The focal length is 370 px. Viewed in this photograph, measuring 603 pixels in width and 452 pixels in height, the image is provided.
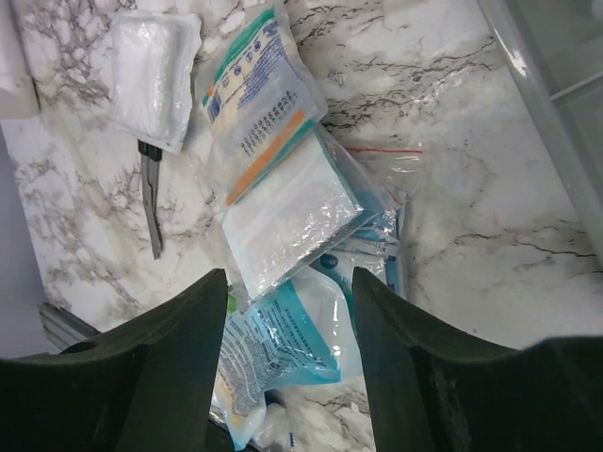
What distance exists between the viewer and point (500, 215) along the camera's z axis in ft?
0.521

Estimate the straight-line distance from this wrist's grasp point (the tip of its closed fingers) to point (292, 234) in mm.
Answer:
47

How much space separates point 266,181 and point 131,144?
194 mm

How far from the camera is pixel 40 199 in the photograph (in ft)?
1.743

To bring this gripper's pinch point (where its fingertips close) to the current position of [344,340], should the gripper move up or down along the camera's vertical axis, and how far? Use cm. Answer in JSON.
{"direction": "down", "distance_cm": 4.0}

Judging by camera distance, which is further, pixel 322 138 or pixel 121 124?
pixel 121 124

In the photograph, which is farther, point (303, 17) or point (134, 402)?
point (303, 17)

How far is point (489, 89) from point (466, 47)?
2.0 centimetres

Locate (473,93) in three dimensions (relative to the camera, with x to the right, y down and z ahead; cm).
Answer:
(7.1, -5.6, 15.4)

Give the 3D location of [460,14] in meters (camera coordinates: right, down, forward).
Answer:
(0.064, -0.087, 0.150)

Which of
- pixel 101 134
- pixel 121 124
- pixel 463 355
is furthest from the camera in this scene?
pixel 101 134

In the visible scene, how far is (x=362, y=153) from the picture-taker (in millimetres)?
193

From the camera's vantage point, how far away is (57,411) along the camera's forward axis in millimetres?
52

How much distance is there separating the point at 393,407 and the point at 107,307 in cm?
47.2

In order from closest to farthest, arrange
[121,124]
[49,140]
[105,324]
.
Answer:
1. [121,124]
2. [49,140]
3. [105,324]

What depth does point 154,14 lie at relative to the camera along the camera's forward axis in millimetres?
262

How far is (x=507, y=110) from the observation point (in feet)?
0.485

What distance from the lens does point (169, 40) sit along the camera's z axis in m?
0.246

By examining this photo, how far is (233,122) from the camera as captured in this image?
0.213 metres

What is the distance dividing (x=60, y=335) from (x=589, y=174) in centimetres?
74.2

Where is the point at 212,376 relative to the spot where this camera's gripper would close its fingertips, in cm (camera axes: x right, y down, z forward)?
(-2.5, 3.0, -2.6)

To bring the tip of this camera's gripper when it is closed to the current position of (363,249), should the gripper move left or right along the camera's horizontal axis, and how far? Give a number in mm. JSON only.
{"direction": "right", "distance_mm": 37}

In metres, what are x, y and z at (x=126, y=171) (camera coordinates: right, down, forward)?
(-0.170, -0.054, 0.352)

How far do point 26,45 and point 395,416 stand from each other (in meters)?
0.551

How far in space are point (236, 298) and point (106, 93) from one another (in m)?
0.240

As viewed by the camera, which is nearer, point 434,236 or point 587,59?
point 587,59

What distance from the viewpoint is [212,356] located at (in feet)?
0.403
